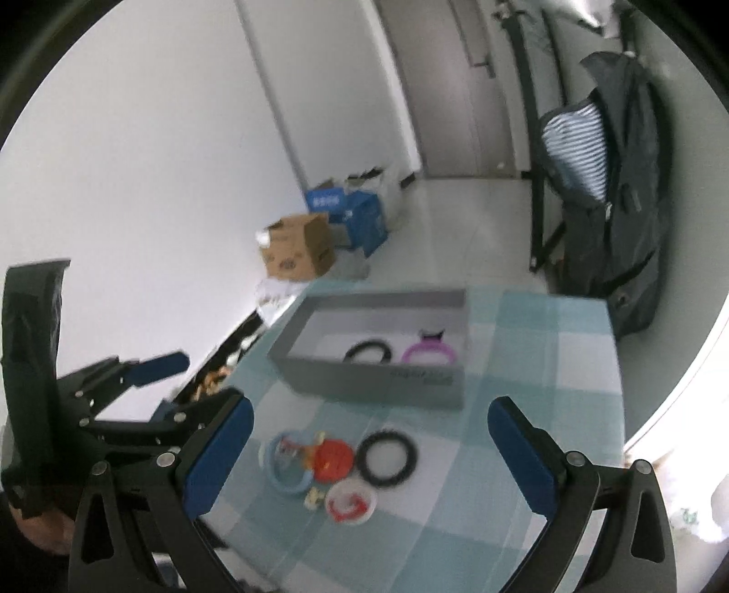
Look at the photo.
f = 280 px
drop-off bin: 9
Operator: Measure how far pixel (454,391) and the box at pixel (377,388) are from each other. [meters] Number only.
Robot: 0.07
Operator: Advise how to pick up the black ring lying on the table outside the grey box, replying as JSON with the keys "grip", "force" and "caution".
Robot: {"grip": "pinch one side of the band, with one finger inside the ring and one outside", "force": "gentle", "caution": "avoid knocking the small items lying beside it"}
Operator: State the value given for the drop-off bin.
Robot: Bin 9
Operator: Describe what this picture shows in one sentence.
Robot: A gripper with blue-padded fingers is held over a table with a pale blue-green checked cover, where an open grey box holds a black ring and a purple ring, and several more ring-shaped items lie in front of it, with a doorway and a hanging backpack in the background.
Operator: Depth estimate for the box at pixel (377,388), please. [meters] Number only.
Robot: 0.24
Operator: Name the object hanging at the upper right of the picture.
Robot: It is a dark grey backpack.
